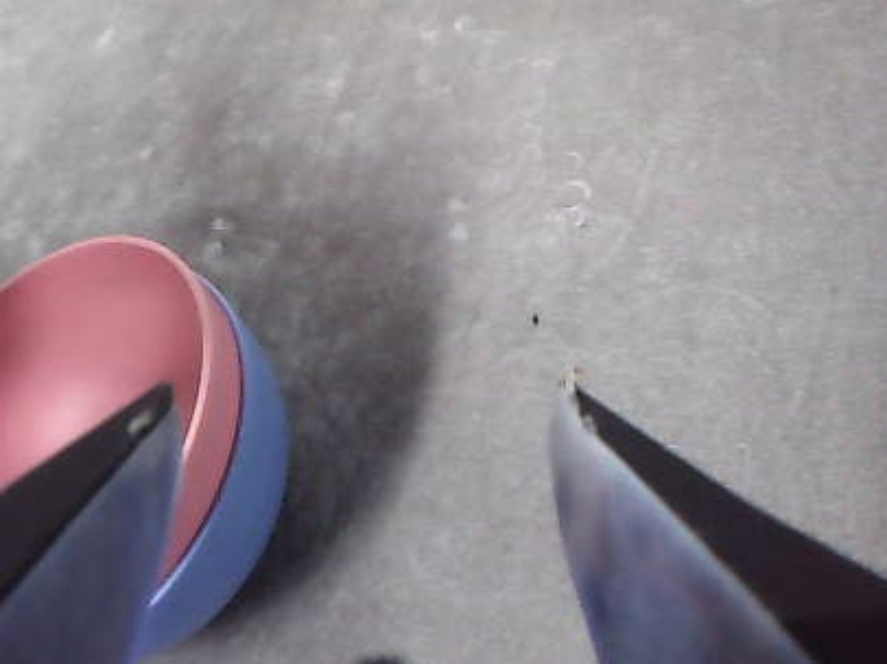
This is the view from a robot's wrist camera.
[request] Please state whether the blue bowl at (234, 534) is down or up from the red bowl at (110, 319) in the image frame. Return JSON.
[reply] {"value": "down"}
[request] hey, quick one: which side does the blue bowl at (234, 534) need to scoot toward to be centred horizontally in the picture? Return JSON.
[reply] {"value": "right"}
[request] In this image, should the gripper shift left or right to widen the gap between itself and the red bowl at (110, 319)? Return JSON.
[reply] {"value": "right"}
